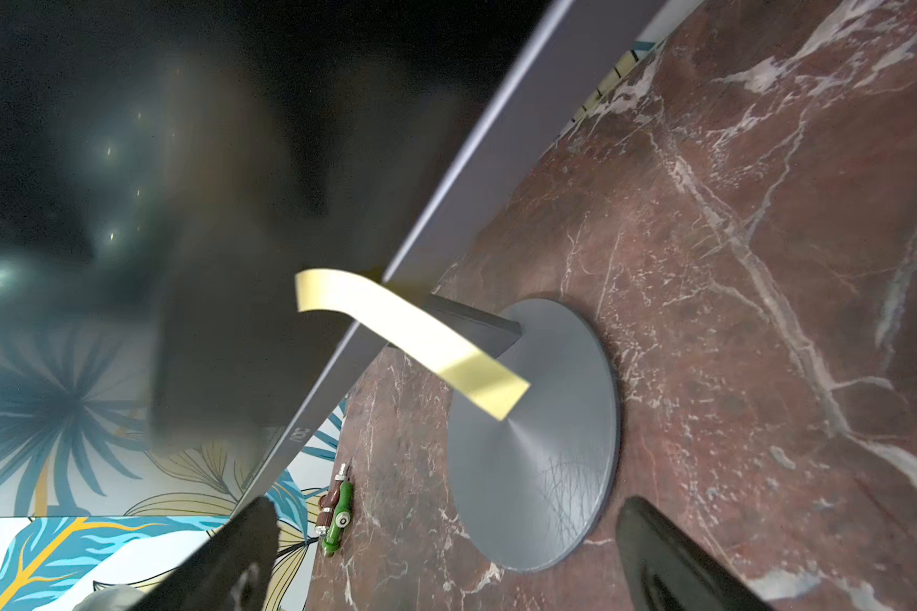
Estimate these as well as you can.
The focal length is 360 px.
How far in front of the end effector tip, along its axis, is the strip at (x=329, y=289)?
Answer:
About 0.04 metres.
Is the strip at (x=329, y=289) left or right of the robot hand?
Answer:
Left, no doubt.
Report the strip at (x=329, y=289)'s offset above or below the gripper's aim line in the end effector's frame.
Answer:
Move 0.04 metres up.
